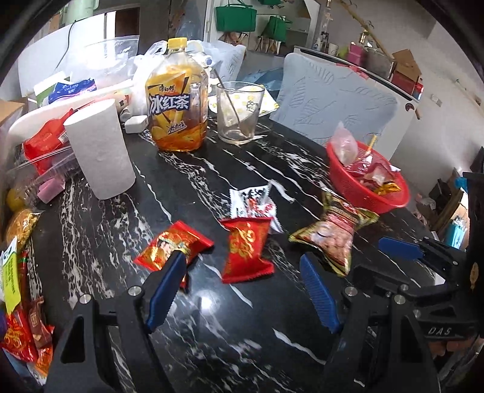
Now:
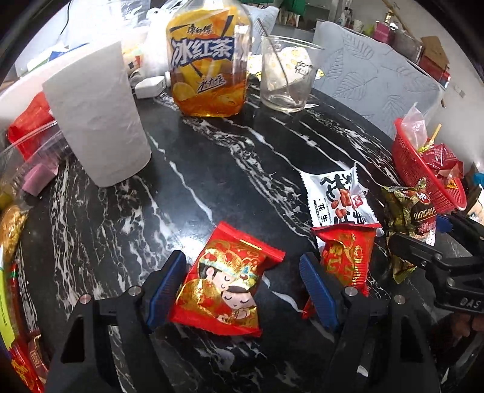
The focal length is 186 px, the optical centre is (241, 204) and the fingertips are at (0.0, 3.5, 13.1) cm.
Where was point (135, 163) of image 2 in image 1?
[125, 184]
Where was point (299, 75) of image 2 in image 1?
[249, 112]
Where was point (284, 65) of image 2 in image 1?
[236, 106]
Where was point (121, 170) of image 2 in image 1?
[115, 189]
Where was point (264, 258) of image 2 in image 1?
[195, 240]
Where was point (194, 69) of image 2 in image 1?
[165, 117]
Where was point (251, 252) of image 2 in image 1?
[189, 236]
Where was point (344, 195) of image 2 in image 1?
[251, 202]
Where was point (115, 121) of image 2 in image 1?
[112, 155]
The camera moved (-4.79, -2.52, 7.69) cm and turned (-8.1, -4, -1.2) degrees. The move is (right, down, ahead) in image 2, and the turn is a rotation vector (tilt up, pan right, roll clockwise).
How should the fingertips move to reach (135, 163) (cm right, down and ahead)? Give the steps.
Match in image 1: (125, 184)
Lens distortion: too large to triangulate
Depth ≈ 15.7 cm
Right of the camera ≈ -10.3 cm
Down from the camera ≈ -4.1 cm
Offset = (right, down, depth) - fingertips = (-10.3, -4.1, 15.7) - (0.0, 3.5, 13.1) = (-10.3, -7.6, 2.6) cm
Would the fingertips close on that exact spot? no
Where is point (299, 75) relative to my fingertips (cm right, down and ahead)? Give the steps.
Match in image 1: (249, 112)
Lens distortion: too large to triangulate
Depth ≈ 18.7 cm
Right of the camera ≈ 7.5 cm
Down from the camera ≈ -16.5 cm
Offset = (right, down, depth) - fingertips = (7.5, -16.5, 18.7) - (0.0, 3.5, 13.1) = (7.5, -20.0, 5.6) cm
Would the fingertips close on that exact spot? no
